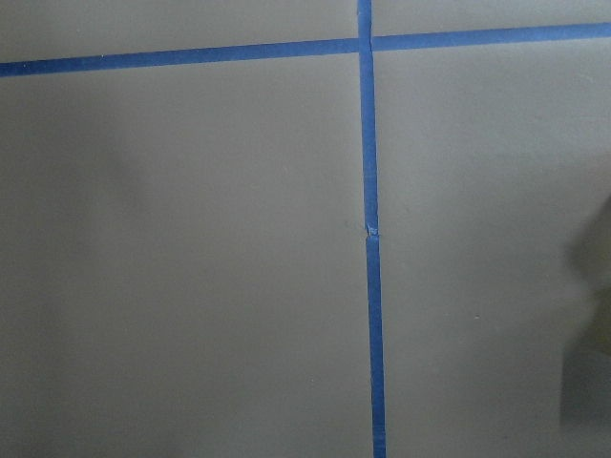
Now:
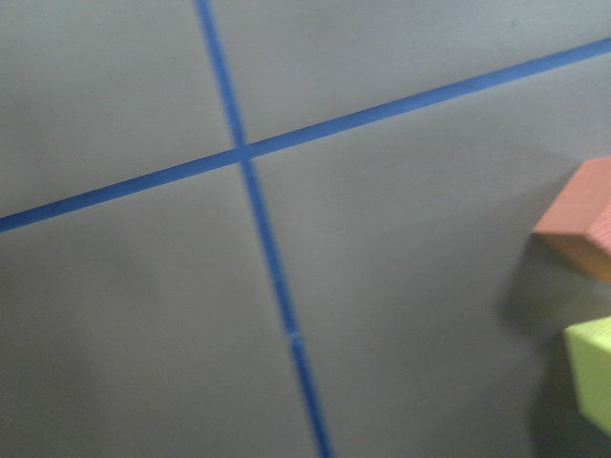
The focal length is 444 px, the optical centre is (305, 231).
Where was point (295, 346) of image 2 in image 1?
[372, 242]
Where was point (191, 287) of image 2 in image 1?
[286, 165]
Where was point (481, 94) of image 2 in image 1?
[610, 40]
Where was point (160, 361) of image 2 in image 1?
[242, 228]
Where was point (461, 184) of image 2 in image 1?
[566, 124]
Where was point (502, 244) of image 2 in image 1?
[588, 190]
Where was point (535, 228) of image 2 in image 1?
out of view
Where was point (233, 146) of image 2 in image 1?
[357, 35]
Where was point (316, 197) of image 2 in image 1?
[426, 104]
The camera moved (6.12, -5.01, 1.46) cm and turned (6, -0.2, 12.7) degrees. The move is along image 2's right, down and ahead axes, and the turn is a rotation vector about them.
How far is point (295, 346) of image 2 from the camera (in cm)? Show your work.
Same point in image 1: (372, 242)
Lens distortion: small
Without the rotation = (372, 242) rotated by (-6, 0.2, -12.7) degrees = (380, 273)
Shift in x = 380 - 295 = 85 px
Pixels from centre = 380 - 305 = 75 px
Depth = (focal length · move right - pixels from centre · move ahead) / shift = (444 · 6.12 - 75 · 1.46) / 85 = (2717.28 - 109.5) / 85 = 2607.78 / 85 = 30.7 cm
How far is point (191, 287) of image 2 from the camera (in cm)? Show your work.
Same point in image 1: (286, 165)
Lens distortion: small
Without the rotation = (286, 165) rotated by (-6, 0.2, -12.7) degrees = (279, 217)
Shift in x = 279 - 191 = 88 px
Pixels from centre = 279 - 305 = -26 px
Depth = (focal length · move right - pixels from centre · move ahead) / shift = (444 · 6.12 - (-26) · 1.46) / 88 = (2717.28 - (-37.96)) / 88 = 2755.24 / 88 = 31.3 cm
